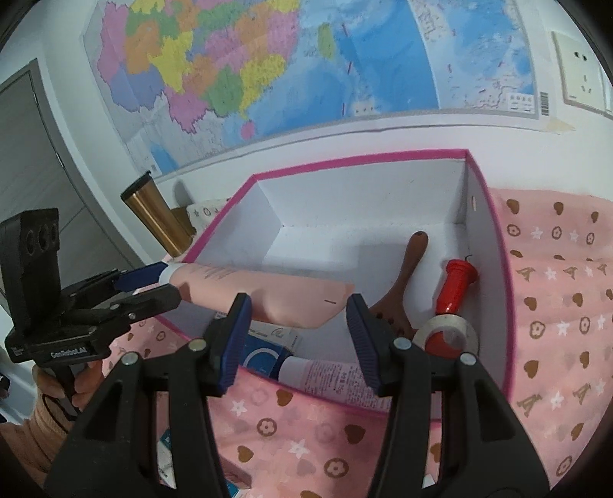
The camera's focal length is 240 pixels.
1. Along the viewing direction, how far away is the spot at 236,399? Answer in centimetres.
20.4 cm
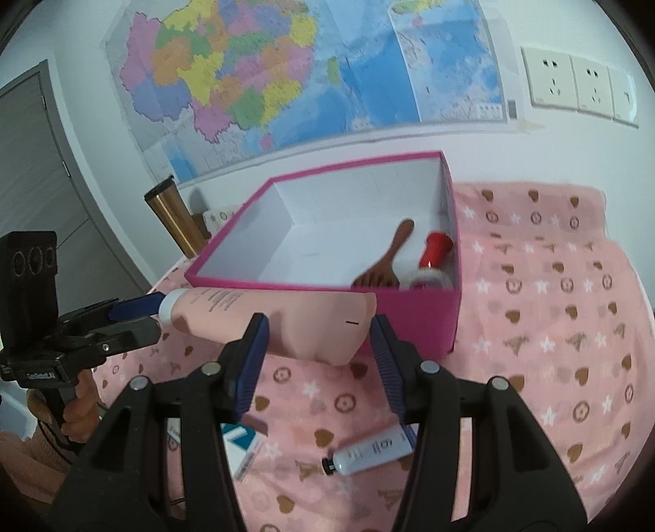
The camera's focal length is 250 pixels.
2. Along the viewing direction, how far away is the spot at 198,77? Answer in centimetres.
37.5 cm
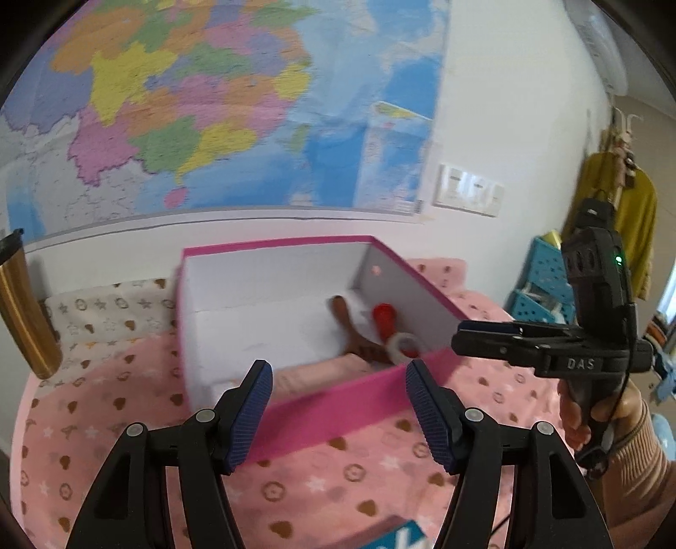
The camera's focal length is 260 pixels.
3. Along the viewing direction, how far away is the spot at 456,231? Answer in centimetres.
53.9 cm
